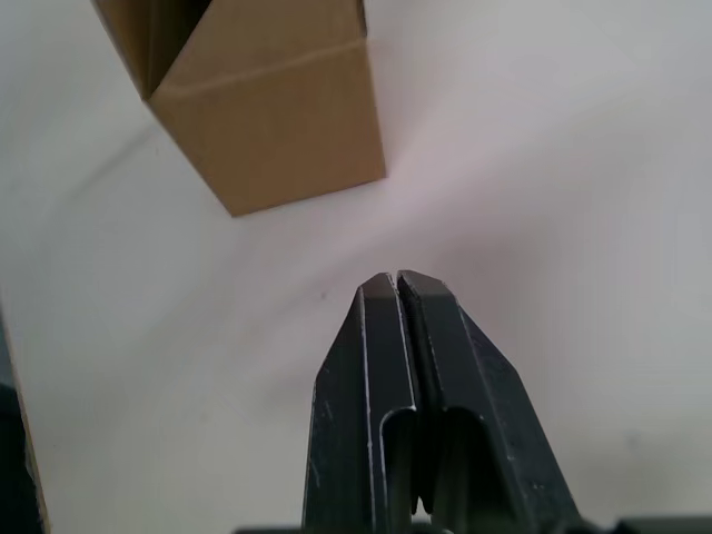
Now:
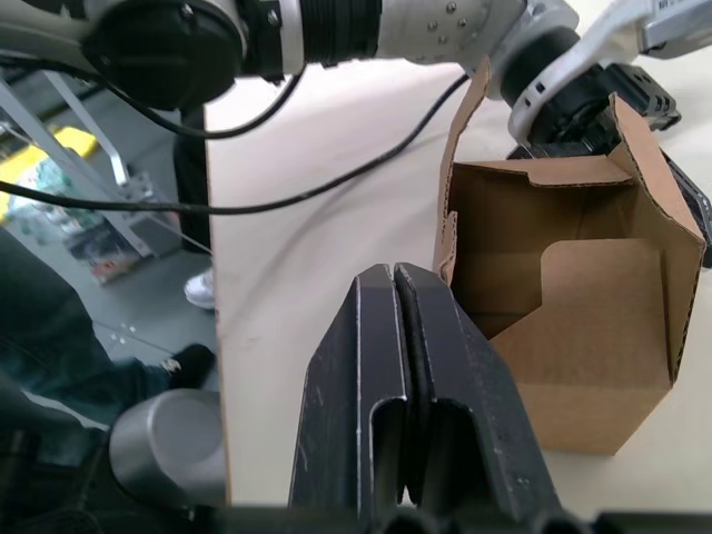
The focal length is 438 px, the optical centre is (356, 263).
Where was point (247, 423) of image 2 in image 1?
[32, 271]
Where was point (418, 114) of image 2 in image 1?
out of view
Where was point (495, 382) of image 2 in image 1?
on the gripper
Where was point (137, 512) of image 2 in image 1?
out of view
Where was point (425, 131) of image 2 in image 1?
out of view
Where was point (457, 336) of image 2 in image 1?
on the gripper
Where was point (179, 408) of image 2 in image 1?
out of view
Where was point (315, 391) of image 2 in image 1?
on the gripper
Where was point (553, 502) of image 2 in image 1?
on the gripper
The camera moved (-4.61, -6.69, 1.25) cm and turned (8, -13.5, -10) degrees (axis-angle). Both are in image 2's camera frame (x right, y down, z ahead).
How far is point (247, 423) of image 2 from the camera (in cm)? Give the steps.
Same point in image 1: (32, 271)
Lens distortion: small
Corrected for the turn = (32, 271) rotated by (-8, 13.5, 10) degrees = (167, 286)
Parallax in y = 286 − 423 = -137 px
Pixels from centre = 286 − 263 = 23 px
Depth = (focal length × move down − pixels from centre × move ahead) / parallax = (438 × (-6.69) − 23 × 1.25) / (-137) = (-2930.22 − 28.75) / (-137) = -2958.97 / (-137) = 21.6 cm
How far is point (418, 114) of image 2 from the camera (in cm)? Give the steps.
Same point in image 1: out of view, so can't triangulate
Depth ≈ 31.3 cm
